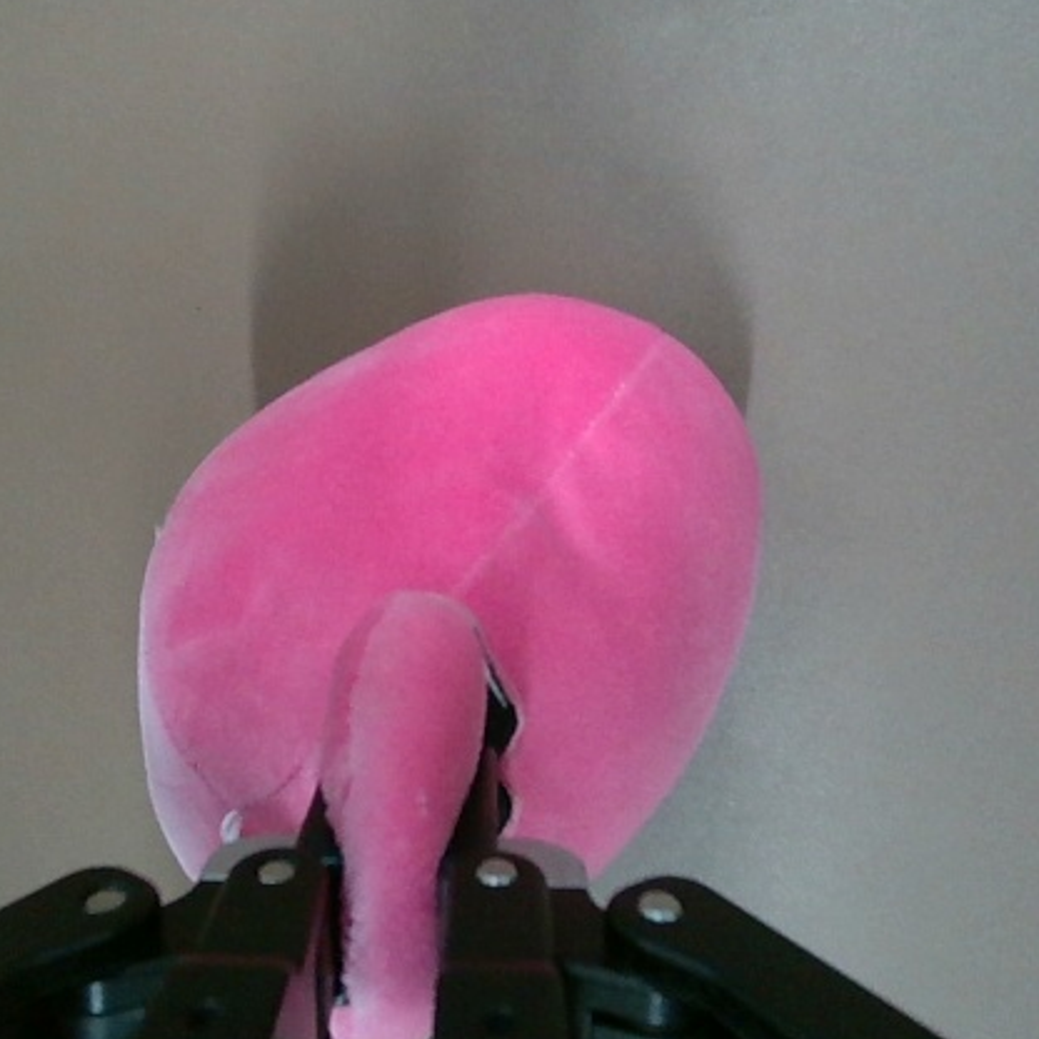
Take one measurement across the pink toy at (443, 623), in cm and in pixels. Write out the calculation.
Real span ≈ 15.4 cm
Edge pixels: (190, 870), (706, 369)
Span in the image = √((706 − 190)² + (870 − 369)²) = 719 px
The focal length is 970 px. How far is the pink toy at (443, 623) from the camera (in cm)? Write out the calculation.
Depth = focal length × real span ÷ span in the image = 970 × 15.4 ÷ 719 = 20.8 cm
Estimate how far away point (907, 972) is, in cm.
32.7
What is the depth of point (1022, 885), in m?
0.307
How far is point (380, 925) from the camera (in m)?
0.126
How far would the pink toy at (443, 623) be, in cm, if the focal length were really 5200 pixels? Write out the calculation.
Depth = focal length × real span ÷ span in the image = 5200 × 15.4 ÷ 719 = 111.4 cm
